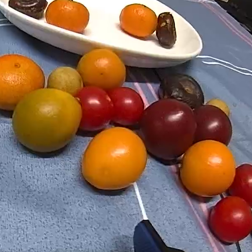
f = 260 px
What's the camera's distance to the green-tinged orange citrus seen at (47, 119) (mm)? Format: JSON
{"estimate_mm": 134}
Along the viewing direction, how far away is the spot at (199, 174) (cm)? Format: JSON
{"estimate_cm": 15.7}
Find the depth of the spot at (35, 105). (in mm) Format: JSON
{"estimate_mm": 134}
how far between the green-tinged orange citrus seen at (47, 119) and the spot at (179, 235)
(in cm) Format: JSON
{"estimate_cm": 10.3}
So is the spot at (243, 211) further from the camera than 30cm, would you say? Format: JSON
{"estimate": false}
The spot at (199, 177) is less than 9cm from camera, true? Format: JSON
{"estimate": false}
